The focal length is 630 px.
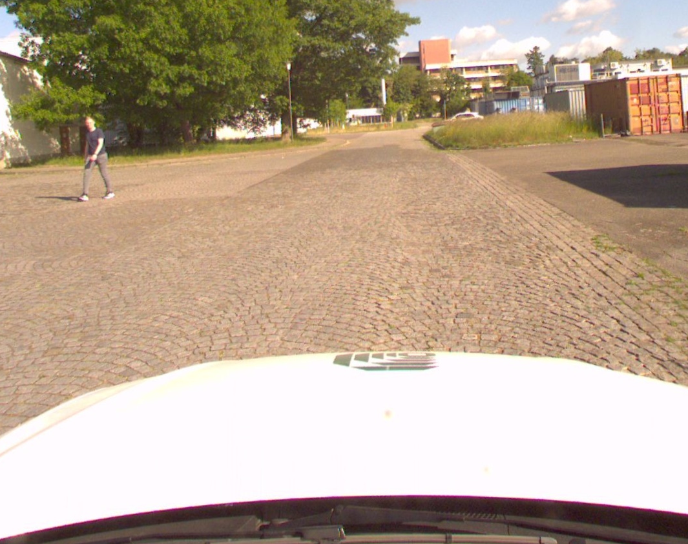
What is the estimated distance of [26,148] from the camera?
105ft

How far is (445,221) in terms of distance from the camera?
29.9ft

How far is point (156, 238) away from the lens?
914 cm

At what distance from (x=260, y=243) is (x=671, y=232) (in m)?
4.92

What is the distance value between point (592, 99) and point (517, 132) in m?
7.14

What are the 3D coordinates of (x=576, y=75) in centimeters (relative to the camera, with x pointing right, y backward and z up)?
(2225, -5635, 1809)

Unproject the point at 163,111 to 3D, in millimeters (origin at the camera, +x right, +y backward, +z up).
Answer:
(-8984, -30752, 7796)

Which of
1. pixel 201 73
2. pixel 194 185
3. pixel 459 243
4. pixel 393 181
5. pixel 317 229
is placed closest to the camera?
pixel 459 243

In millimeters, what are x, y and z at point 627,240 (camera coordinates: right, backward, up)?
(3243, -7127, 339)

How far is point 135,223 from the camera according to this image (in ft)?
35.2

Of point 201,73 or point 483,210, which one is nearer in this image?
point 483,210

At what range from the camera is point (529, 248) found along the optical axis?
7.16m

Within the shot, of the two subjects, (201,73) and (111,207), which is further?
(201,73)

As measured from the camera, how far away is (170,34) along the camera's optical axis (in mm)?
26747

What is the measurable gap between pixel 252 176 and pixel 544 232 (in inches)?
496

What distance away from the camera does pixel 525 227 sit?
27.7 ft

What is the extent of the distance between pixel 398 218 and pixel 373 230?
1.19m

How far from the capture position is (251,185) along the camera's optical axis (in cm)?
1606

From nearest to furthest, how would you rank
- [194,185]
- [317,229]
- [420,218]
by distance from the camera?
[317,229] < [420,218] < [194,185]

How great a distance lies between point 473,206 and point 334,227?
269cm

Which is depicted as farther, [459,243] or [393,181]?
[393,181]

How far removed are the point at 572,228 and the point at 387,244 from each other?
2522 millimetres

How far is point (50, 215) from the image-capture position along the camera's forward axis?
1259cm
